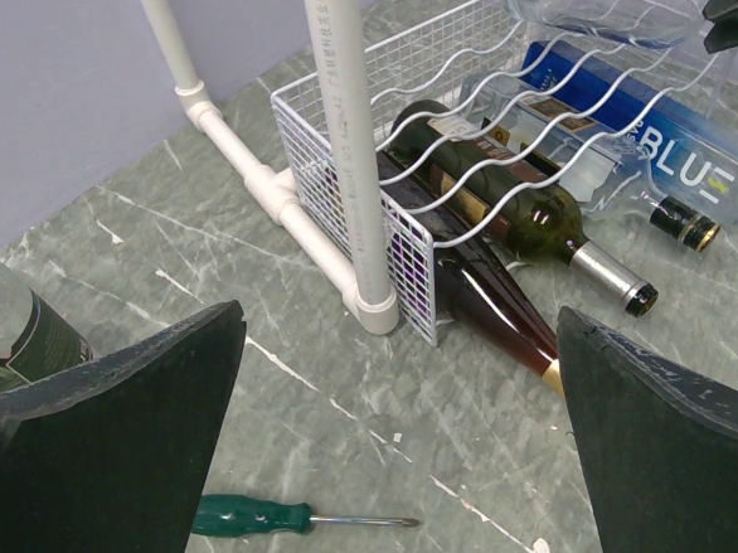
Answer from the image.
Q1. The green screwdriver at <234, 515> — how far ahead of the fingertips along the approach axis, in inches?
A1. 0.4 in.

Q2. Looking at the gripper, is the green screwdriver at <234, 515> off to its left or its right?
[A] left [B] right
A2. A

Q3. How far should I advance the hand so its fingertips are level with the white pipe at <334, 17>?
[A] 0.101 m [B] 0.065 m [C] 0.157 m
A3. C

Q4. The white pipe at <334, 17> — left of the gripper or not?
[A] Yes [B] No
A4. A

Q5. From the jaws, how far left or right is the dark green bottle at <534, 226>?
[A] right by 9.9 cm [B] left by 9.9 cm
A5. A

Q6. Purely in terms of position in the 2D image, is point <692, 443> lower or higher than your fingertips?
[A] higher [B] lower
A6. B

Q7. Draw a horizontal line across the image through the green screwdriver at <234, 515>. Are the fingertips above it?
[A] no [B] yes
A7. B

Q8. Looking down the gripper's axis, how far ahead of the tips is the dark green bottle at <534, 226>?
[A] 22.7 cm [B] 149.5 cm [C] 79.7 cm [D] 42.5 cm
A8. A

